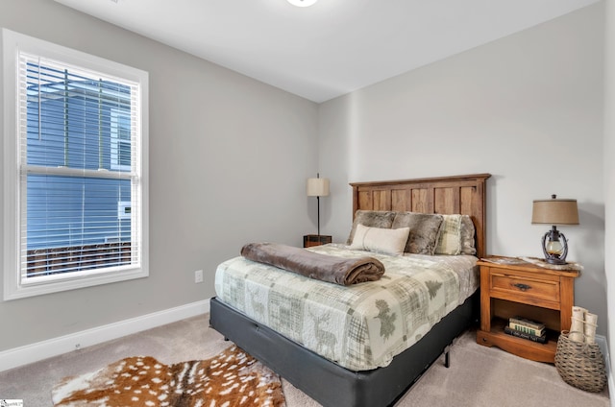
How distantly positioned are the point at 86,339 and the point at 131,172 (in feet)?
4.57

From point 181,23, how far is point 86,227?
186cm

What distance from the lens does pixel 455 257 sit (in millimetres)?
2469

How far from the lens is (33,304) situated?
203 cm

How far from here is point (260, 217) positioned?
11.4 feet

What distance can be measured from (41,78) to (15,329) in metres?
1.82

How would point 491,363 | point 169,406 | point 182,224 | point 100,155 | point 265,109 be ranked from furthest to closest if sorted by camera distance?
point 265,109, point 182,224, point 100,155, point 491,363, point 169,406

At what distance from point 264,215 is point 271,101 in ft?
4.79

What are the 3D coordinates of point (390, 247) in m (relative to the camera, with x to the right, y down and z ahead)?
(0.76, 0.40, 2.59)

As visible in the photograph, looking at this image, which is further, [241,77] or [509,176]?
[241,77]

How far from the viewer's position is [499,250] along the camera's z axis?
262cm

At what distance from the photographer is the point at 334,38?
2.58 metres

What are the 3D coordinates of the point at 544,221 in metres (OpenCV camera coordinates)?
(1.72, 0.13, 2.05)

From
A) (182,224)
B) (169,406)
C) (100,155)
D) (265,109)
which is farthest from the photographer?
(265,109)

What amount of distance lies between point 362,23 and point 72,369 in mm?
3377

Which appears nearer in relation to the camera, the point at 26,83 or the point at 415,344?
the point at 415,344

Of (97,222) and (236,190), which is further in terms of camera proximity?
(236,190)

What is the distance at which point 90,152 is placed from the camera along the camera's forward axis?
230 cm

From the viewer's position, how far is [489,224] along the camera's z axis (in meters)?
2.68

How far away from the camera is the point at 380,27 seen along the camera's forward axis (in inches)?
94.8

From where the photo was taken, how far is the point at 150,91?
8.52 feet

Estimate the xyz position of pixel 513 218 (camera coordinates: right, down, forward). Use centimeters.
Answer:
(185, 13, 253)

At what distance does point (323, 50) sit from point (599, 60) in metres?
2.20
